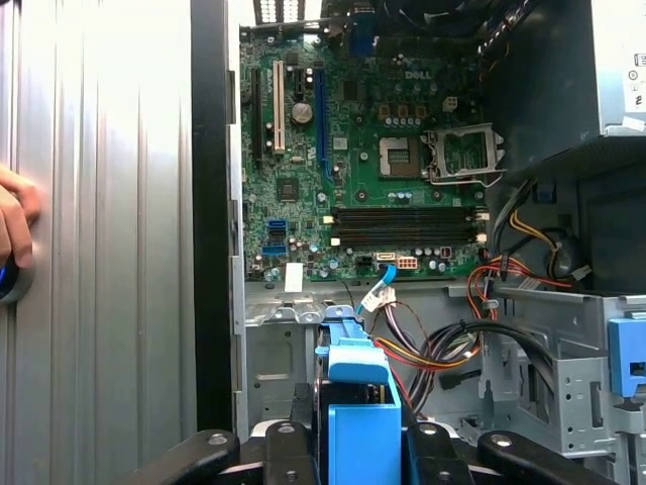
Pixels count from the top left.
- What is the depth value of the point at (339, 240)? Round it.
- 15 inches.
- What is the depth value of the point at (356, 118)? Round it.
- 16 inches.
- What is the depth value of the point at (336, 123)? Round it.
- 16 inches.
